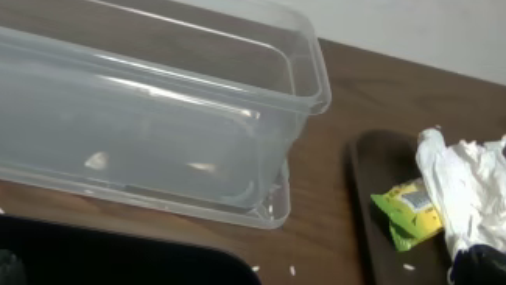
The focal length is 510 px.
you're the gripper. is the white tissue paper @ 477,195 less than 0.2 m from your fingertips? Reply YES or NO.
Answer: NO
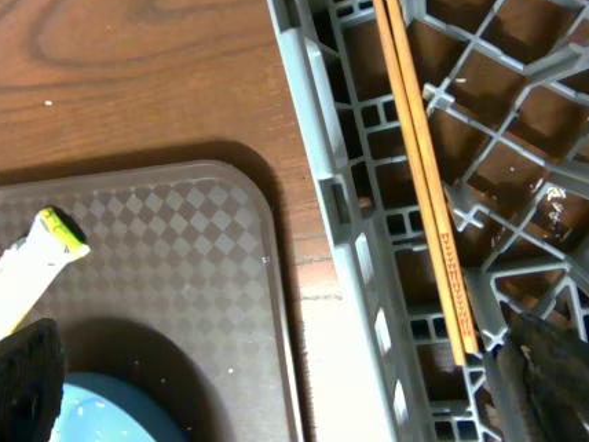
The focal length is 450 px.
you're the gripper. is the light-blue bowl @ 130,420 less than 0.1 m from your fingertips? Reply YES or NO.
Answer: NO
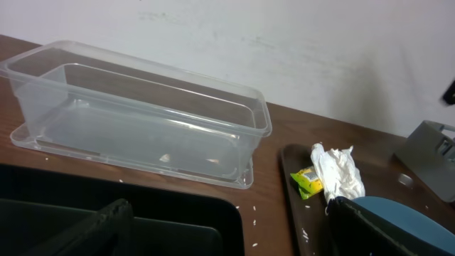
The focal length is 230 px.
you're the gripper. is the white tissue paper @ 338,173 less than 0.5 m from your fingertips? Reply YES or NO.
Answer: YES
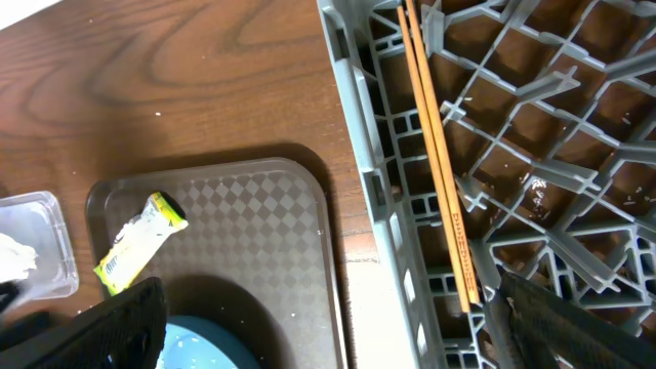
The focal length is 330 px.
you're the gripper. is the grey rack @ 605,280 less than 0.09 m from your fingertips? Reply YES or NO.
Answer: NO
